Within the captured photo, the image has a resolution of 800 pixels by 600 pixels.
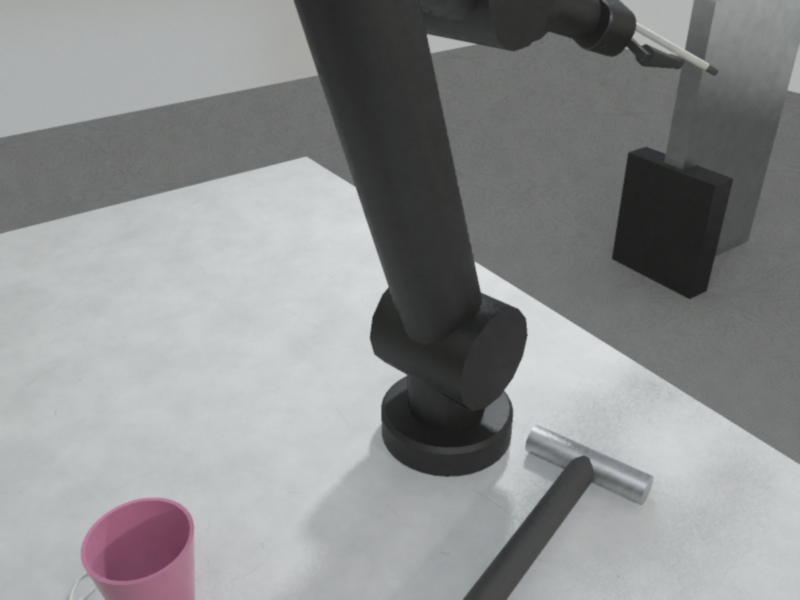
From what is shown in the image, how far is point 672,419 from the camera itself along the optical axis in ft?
2.420

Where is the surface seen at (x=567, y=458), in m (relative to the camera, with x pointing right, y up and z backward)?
(0.147, -0.140, -0.667)

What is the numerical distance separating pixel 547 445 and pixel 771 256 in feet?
8.596

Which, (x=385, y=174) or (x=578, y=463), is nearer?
(x=385, y=174)

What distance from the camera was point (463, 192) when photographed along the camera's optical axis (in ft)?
11.403

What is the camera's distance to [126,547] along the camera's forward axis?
561 millimetres

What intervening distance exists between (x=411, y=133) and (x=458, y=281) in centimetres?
14.1

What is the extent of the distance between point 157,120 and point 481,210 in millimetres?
2164

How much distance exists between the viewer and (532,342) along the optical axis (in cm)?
85.0

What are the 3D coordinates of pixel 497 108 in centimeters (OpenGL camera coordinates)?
(57.7, 113.4, -448.6)

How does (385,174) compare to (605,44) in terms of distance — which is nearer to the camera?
(385,174)

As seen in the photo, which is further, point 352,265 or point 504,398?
point 352,265

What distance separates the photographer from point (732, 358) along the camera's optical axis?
2381mm

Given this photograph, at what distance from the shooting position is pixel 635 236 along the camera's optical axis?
278.8 cm

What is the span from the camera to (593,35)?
2.256 feet

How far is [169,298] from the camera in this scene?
940 millimetres

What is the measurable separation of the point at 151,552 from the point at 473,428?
285 millimetres
